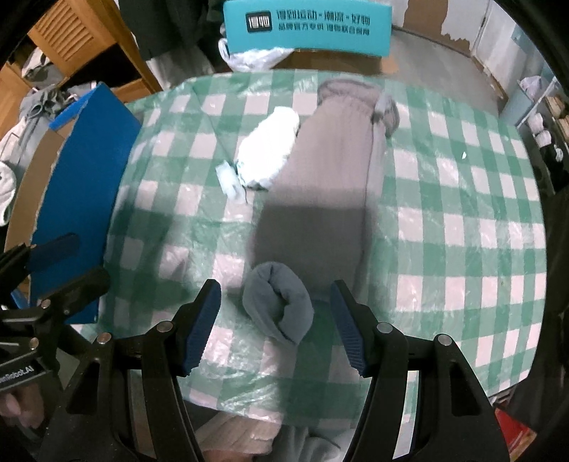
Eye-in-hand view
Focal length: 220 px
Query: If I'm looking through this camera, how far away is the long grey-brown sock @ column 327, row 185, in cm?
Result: 17.3
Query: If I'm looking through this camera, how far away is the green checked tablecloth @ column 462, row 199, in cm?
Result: 18.5
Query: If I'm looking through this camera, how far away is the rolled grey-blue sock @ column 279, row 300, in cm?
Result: 15.2
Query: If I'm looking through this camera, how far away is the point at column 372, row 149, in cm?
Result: 16.7
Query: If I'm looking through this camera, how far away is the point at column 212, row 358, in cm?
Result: 17.4
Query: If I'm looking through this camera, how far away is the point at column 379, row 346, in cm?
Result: 6.5
